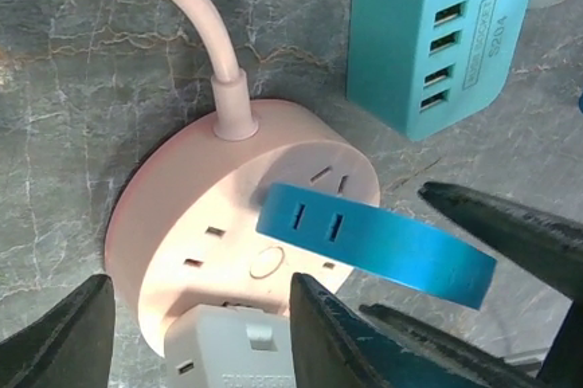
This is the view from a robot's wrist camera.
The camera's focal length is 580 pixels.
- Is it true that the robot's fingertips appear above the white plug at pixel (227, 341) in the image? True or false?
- true
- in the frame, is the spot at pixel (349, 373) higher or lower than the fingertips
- lower
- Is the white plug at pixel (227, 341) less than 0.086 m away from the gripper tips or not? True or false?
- true
